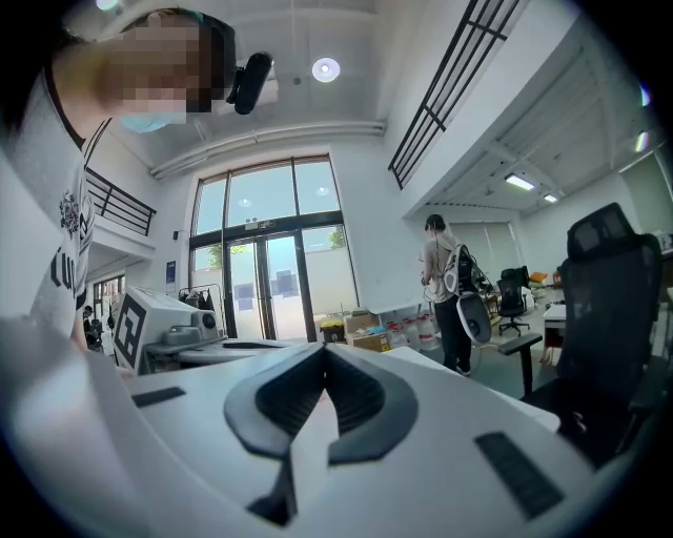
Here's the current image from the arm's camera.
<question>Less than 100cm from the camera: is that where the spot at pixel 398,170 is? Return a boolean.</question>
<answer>false</answer>
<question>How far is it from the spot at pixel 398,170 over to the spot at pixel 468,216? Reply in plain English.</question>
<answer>Approximately 196cm.</answer>
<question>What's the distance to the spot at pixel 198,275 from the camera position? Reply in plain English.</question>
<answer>The camera is 271cm from the spot at pixel 198,275.</answer>
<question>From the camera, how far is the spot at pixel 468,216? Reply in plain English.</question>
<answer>285cm or so.</answer>
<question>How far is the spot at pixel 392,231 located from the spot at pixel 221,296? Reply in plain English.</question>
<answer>Roughly 338cm in a straight line.</answer>
